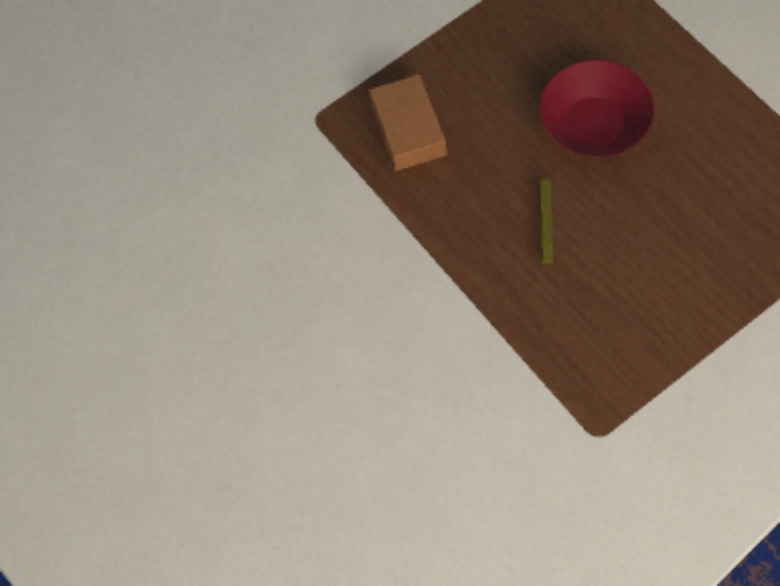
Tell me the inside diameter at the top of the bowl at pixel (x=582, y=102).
9 centimeters
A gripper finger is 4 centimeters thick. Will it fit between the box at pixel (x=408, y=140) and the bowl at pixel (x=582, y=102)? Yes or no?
Yes
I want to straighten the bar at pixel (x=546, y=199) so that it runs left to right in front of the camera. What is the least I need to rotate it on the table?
89 degrees
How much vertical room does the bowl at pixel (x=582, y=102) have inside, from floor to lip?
2 centimeters
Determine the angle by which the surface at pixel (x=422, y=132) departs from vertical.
90 degrees
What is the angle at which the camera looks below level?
66 degrees
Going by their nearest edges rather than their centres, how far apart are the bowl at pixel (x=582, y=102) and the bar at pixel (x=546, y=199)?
3 centimeters
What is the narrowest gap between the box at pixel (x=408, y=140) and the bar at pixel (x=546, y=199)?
9 centimeters
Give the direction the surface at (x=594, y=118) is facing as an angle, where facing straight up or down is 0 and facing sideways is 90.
0 degrees
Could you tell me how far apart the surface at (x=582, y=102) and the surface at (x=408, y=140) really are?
16 centimeters
